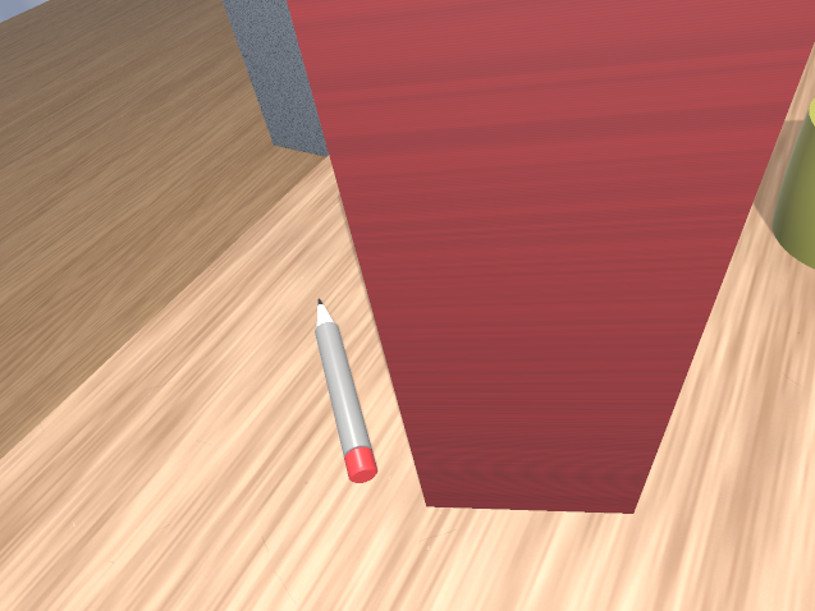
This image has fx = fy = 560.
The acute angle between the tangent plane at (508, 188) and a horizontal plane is 90 deg.
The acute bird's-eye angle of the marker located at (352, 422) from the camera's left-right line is 74 deg.
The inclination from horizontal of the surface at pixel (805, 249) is 83 deg.
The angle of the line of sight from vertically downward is 43 deg.
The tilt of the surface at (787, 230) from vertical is 7 deg.
